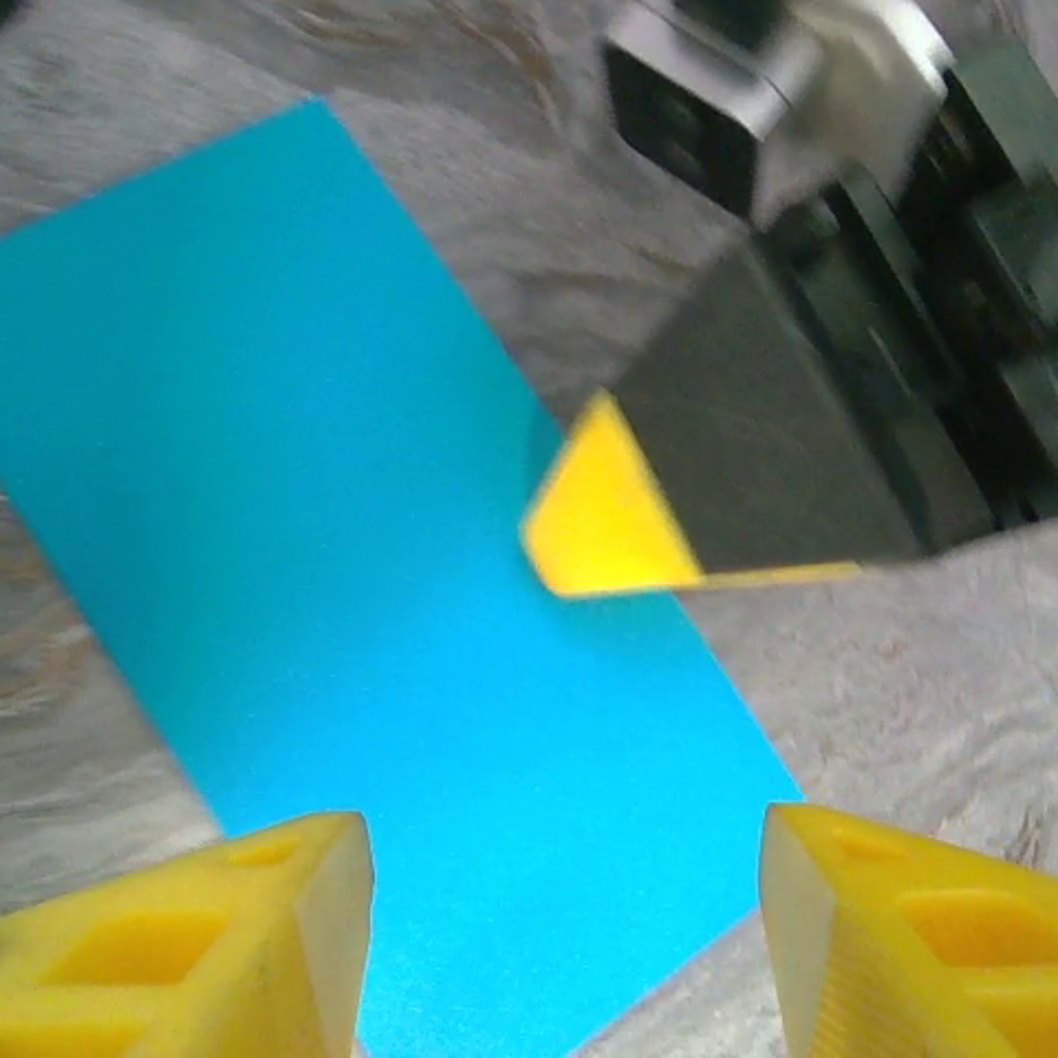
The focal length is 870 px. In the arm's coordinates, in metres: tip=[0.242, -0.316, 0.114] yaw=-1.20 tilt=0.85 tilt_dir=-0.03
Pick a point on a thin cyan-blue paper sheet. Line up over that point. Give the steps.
Thin cyan-blue paper sheet: pixel (261, 430)
Where the gripper would land: (370, 837)
Offset right in the image ≈ -0.030 m
Offset up in the image ≈ 0.085 m
Image right, in the arm's axes = (cos(yaw), sin(yaw)) = (cos(-1.20), sin(-1.20)) = (0.362, -0.932)
Image up, in the arm's axes = (-sin(yaw), cos(yaw)) = (0.932, 0.362)
Move = offset right * image right + offset up * image up = -0.030 * (0.362, -0.932) + 0.085 * (0.932, 0.362) = (0.068, 0.059) m
Goal = tip + move = (0.242, -0.316) + (0.068, 0.059) = (0.310, -0.257) m
Length of the move = sqrt(0.068^2 + 0.059^2) = 0.090 m
Lined up before moving (within 0.02 m)? 0.090 >= 0.02, so no
